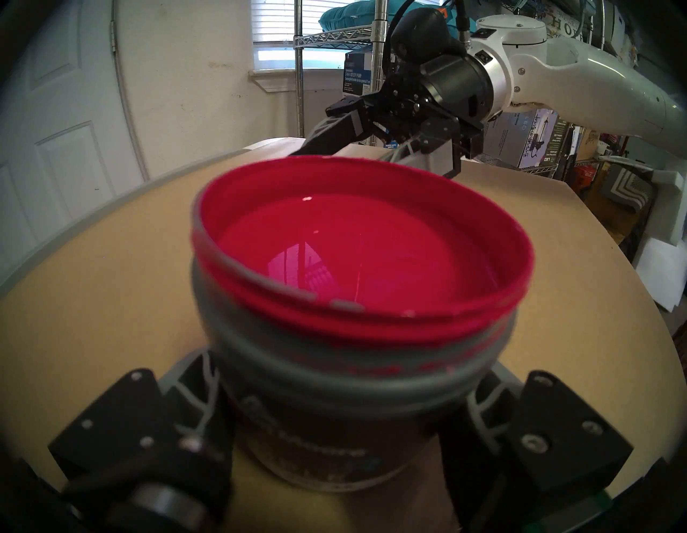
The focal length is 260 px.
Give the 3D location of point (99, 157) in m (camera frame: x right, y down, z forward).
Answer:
(-0.782, -0.346, 0.686)

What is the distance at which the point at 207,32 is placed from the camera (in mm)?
630

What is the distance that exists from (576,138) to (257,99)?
1524 mm

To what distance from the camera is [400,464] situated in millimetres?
71

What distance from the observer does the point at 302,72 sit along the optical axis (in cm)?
77.3

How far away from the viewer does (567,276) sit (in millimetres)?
167

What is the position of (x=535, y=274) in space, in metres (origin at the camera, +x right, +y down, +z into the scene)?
(0.133, 0.007, 0.167)

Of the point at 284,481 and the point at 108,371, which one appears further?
the point at 108,371

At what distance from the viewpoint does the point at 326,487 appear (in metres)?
0.070

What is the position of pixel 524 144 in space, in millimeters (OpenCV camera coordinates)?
(748, -495, 963)

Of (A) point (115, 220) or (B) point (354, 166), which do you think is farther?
(A) point (115, 220)

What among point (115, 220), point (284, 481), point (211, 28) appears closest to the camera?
point (284, 481)

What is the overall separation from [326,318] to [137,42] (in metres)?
1.005

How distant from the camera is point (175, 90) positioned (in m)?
0.684

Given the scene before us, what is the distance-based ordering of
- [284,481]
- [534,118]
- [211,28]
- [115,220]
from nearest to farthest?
1. [284,481]
2. [115,220]
3. [211,28]
4. [534,118]

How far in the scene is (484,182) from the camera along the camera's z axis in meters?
0.307

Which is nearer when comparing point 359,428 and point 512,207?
point 359,428

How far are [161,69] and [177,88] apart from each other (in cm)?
7.6

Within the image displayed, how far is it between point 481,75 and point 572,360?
0.739 ft

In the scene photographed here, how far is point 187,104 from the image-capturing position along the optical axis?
2.380ft

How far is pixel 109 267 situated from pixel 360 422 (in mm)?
188

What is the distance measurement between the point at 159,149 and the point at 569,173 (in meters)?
1.946

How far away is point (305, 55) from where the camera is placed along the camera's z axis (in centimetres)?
79.1
